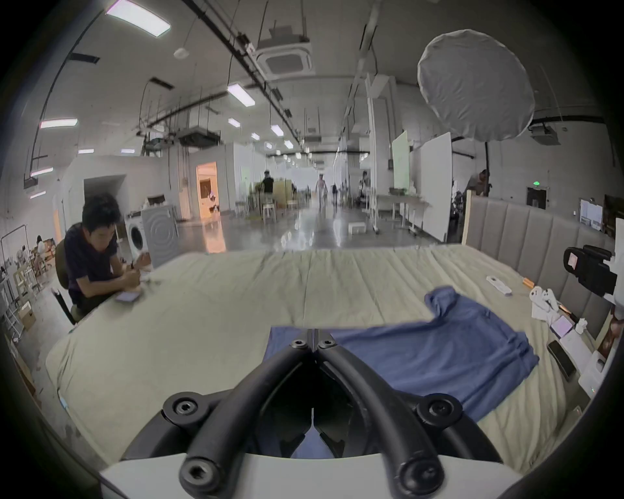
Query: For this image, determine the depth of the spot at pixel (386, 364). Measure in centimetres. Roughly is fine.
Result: about 32 centimetres
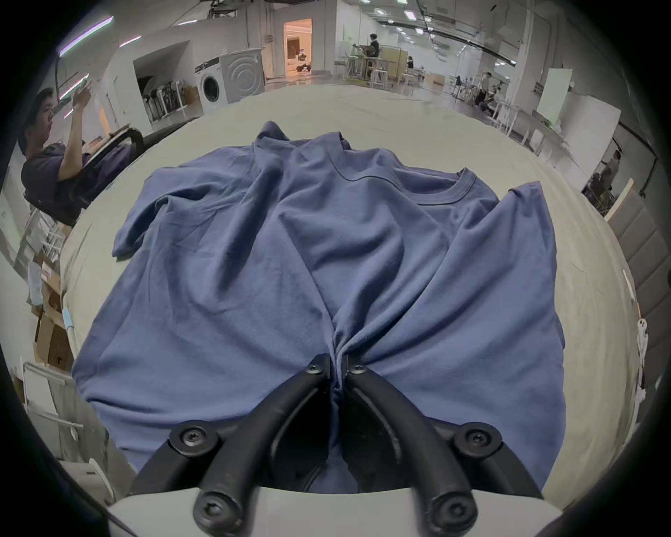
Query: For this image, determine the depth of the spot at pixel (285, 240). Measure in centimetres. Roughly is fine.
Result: about 14 centimetres
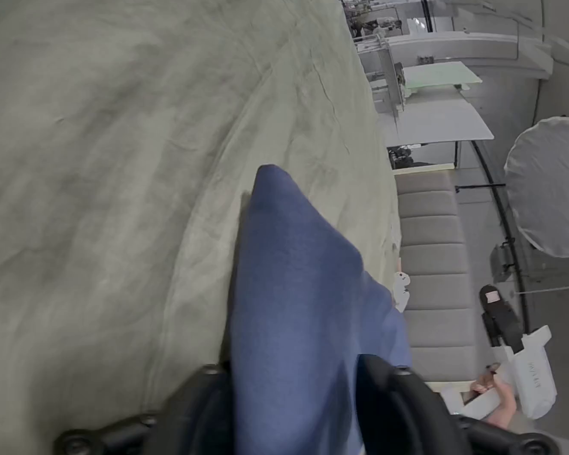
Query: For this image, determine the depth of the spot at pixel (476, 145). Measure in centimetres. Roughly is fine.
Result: about 683 centimetres
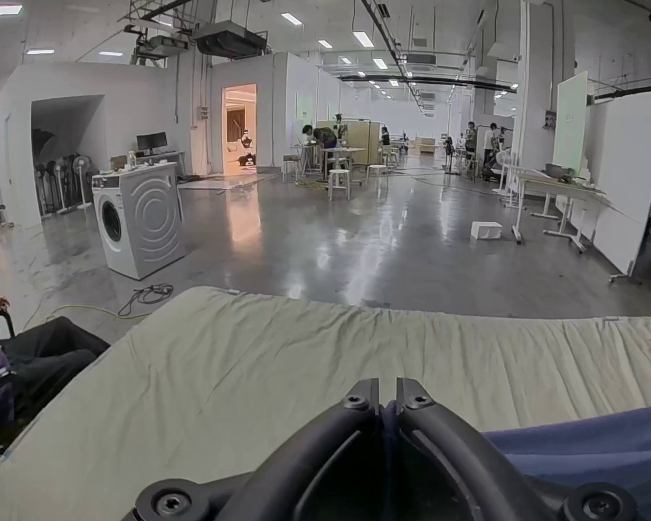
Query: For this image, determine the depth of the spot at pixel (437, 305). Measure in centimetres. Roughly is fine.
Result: about 180 centimetres
